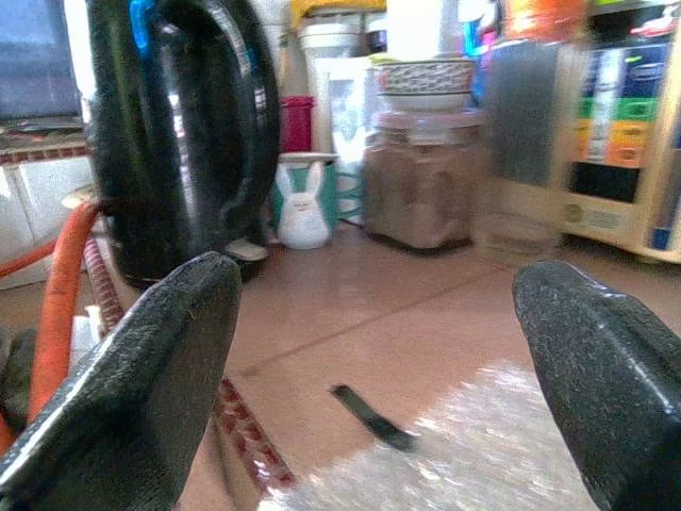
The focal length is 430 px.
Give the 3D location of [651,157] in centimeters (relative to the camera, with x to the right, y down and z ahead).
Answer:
(27.4, -8.3, 37.2)

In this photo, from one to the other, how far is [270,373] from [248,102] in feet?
0.65

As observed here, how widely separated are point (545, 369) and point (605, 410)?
0.066 feet

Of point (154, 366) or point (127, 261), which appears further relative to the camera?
point (127, 261)

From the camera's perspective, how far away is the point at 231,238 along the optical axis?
0.39 metres

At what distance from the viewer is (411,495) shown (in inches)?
7.11

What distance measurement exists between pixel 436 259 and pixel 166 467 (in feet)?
1.36

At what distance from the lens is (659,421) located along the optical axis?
57 millimetres

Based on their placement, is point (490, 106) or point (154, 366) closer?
point (154, 366)

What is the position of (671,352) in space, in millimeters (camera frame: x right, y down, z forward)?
(48, 15, 62)

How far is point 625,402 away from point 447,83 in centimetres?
40.7

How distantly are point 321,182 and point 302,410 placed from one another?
273mm

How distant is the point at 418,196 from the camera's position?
441 mm

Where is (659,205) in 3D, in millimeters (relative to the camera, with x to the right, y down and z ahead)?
(283, -40, 376)

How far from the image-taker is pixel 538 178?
1.384 ft

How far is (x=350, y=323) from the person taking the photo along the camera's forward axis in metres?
0.35

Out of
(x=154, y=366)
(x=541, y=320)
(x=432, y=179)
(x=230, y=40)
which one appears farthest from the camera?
(x=432, y=179)

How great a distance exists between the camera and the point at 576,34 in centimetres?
37.2

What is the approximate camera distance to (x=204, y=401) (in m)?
0.08

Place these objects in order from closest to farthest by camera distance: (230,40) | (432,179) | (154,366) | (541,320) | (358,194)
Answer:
1. (154,366)
2. (541,320)
3. (230,40)
4. (432,179)
5. (358,194)

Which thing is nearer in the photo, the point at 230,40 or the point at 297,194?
the point at 230,40

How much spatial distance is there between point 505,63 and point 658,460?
0.40 m

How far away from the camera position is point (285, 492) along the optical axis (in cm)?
18.8
